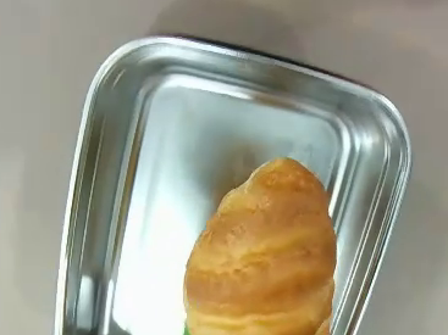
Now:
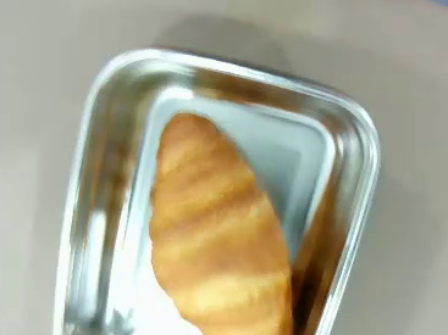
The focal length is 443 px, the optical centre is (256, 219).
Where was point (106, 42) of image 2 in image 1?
[99, 22]
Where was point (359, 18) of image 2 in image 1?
[377, 4]
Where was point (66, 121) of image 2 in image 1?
[52, 111]
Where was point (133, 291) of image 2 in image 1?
[130, 298]
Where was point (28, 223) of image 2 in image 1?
[11, 225]
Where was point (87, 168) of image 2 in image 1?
[84, 169]
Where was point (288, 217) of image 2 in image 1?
hidden
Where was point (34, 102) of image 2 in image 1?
[16, 91]
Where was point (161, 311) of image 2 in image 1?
[161, 317]
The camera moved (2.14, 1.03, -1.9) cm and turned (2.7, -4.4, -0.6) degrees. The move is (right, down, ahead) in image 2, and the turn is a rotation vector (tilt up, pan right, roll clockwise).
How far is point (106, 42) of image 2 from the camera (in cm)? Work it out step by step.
Match in image 1: (99, 22)
Lens distortion: too large to triangulate
Depth by eye ≈ 21.9 cm
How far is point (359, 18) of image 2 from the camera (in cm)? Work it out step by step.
Match in image 1: (377, 4)
Lens distortion: too large to triangulate
Depth by eye ≈ 21.4 cm
